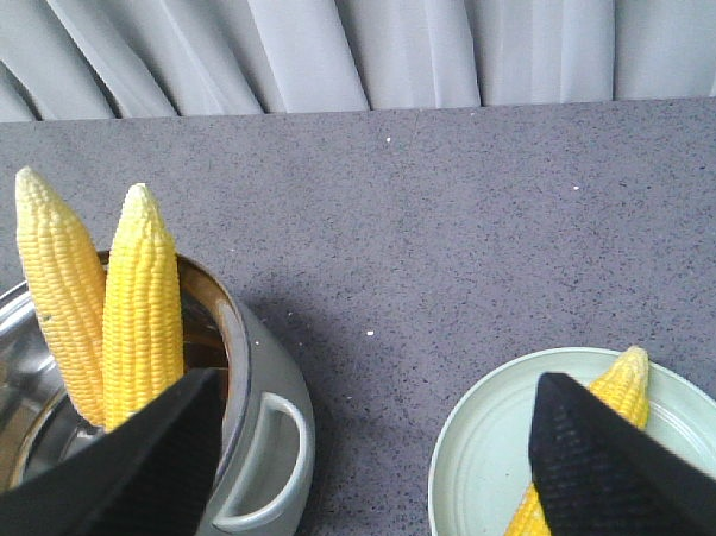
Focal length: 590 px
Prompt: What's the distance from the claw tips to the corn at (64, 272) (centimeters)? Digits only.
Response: 30.5

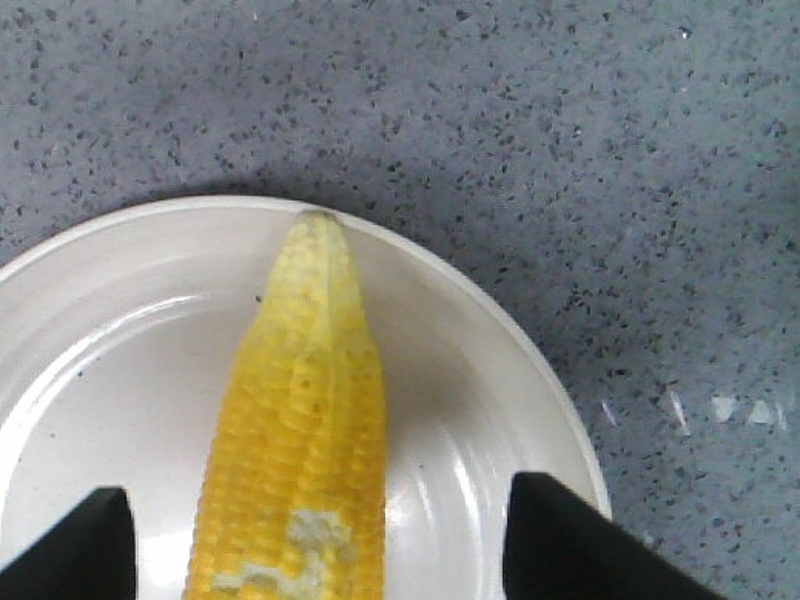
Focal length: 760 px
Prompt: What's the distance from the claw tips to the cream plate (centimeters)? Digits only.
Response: 12.6

